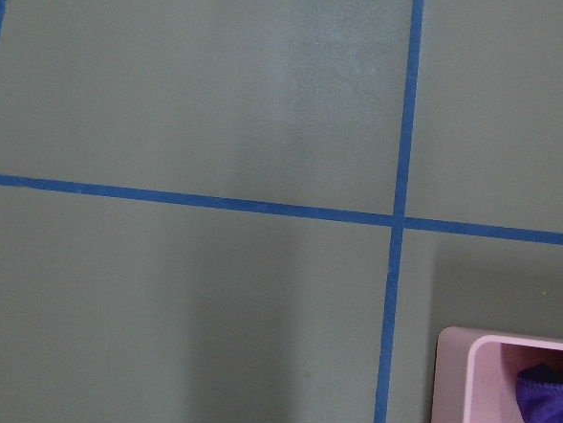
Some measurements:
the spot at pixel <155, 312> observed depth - 15.4 inches
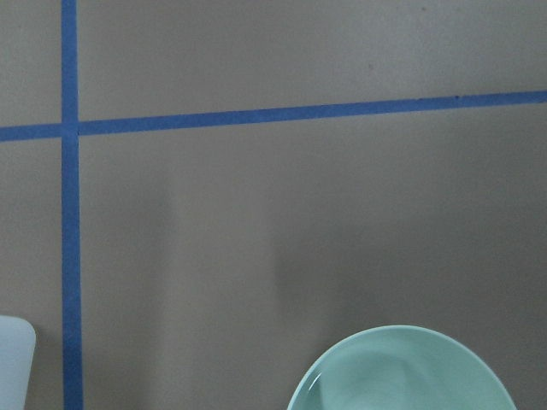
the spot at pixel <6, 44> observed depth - 10.1 inches
